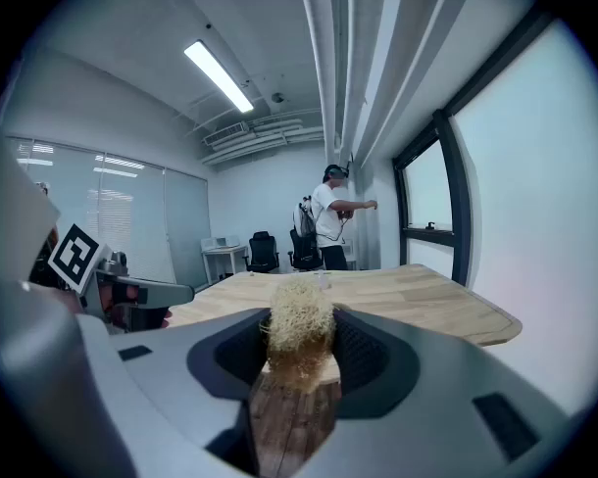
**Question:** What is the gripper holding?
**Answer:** The gripper is holding a pale yellowish, rough-textured, fibrous object that looks like a scrubber.

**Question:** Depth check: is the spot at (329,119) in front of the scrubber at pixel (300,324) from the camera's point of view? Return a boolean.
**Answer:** false

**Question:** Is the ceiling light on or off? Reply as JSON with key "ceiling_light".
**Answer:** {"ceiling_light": "on"}

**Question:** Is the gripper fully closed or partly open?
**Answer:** The gripper is partly open, with its jaws kept apart by something between them.

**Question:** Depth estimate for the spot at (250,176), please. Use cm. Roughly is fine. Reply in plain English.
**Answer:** That's 301 centimeters.

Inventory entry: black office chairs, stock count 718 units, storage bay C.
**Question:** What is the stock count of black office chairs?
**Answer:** The stock count of black office chairs is 718 units.

